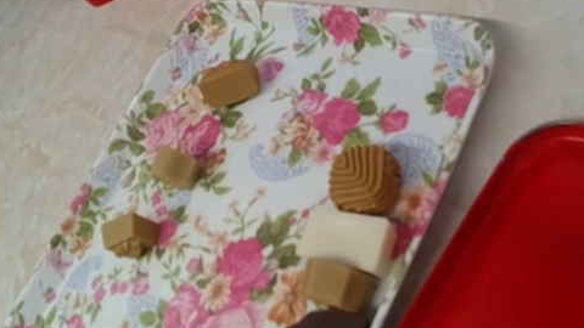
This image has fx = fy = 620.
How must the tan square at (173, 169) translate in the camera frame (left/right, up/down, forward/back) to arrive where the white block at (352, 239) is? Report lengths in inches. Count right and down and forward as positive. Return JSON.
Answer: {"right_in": 3.2, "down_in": 0.6, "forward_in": -2.9}
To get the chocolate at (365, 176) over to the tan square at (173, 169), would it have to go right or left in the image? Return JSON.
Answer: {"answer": "left"}
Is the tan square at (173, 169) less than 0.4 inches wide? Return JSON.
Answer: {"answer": false}
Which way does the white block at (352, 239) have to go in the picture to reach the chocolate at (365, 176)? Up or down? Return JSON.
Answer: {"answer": "up"}
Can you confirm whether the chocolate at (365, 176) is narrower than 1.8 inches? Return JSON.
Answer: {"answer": true}
